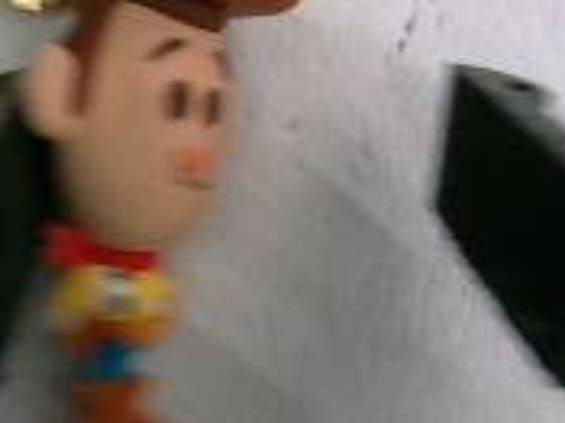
Give an estimate of the distance between the surface at (240, 318) and the surface at (527, 259).
4.2cm
Give an estimate of the distance between the surface at (395, 27) and the surface at (544, 321).
5.8cm
Give an estimate of the distance between the surface at (379, 79) and the surface at (353, 237).
2.7cm
is the surface at (395, 27) nearer to camera compared to the surface at (544, 321)
(yes/no)
No
